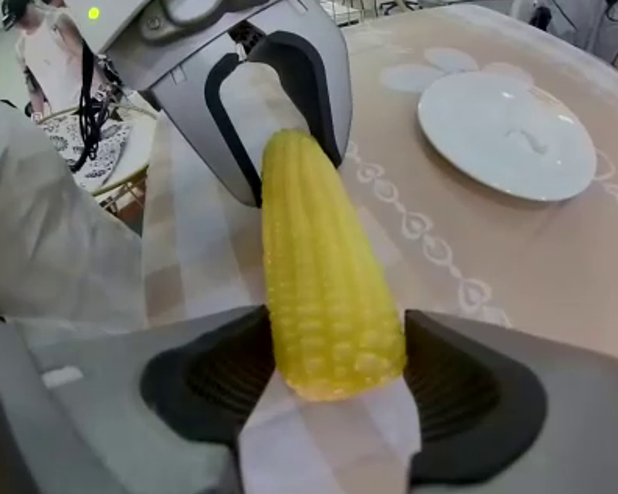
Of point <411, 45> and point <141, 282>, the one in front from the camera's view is point <141, 282>.
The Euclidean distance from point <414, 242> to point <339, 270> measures 2.6 inches.
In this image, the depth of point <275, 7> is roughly 3.3 inches.
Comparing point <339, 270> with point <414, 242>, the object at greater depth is point <414, 242>.
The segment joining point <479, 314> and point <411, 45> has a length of 12.3 inches.
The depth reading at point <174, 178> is 8.0 inches.
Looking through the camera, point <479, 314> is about 4.1 inches away.
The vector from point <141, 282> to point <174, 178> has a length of 3.9 inches.
